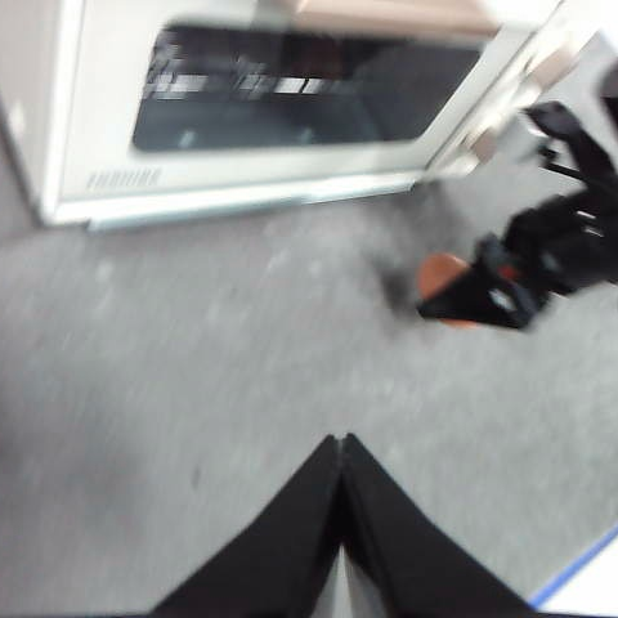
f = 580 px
The fingertips would draw level with the beige handle located at (388,22) after a forward move of 19.7 cm.
With respect to the gripper tips, the lateral displacement of the beige handle located at (388,22) is 2.0 cm right.
Seen from the wrist camera, the beige handle located at (388,22) sits off the gripper axis vertically, at 10.1 cm up.
